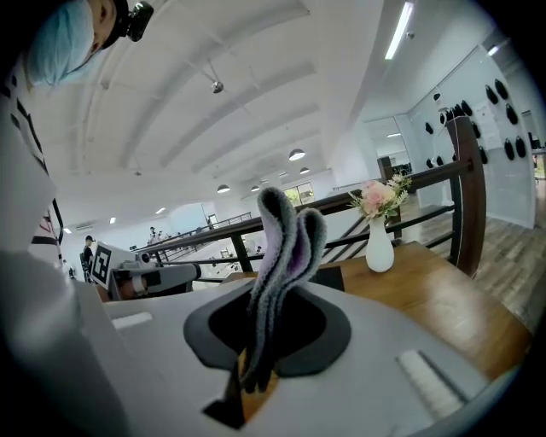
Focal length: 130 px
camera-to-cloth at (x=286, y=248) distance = 0.07 meters.
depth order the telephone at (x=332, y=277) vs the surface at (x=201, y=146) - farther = The surface at (x=201, y=146).
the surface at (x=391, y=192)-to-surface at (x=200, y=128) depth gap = 2.89 meters.
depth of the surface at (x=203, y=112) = 2.65 meters.
